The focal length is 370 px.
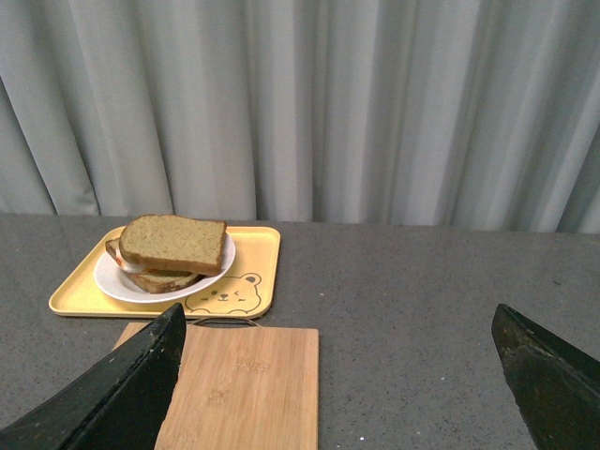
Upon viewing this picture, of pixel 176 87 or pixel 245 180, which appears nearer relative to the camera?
pixel 176 87

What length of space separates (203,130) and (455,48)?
42.1 cm

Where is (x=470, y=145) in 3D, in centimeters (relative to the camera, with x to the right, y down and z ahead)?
(31.0, -15.3, 67.8)

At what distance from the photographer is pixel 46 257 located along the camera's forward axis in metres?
0.627

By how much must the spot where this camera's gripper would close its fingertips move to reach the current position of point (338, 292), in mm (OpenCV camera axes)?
(48, 69, 442)

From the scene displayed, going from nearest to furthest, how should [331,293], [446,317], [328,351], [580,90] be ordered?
[328,351] < [446,317] < [331,293] < [580,90]

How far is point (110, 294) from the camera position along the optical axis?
493 millimetres

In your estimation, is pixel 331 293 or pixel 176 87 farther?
pixel 176 87

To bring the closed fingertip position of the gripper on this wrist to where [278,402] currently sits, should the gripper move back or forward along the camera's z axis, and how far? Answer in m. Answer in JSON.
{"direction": "forward", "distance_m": 0.262}

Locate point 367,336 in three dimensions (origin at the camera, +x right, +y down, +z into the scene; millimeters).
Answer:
(84, 134, 468)

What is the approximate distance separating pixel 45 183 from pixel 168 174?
237mm

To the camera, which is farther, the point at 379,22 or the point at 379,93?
the point at 379,93

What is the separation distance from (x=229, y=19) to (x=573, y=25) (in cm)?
51.2

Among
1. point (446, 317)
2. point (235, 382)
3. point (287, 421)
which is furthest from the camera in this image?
point (446, 317)

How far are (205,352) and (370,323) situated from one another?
0.209 metres

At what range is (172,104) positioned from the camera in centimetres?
63.7

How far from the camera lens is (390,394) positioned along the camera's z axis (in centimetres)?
39.8

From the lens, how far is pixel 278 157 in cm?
67.0

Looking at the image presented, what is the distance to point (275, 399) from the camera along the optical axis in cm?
36.5

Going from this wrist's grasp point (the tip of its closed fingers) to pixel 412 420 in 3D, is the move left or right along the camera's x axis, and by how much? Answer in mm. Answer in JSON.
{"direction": "right", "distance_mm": 105}

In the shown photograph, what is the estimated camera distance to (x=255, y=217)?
75.0 cm

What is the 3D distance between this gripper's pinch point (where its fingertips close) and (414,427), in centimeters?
33.3

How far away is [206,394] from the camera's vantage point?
0.384 m

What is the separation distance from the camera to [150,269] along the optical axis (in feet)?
1.691

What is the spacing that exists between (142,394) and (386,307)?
0.469 m

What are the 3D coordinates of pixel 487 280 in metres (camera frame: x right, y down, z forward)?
(0.286, 0.078, 0.569)

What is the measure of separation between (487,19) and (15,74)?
745mm
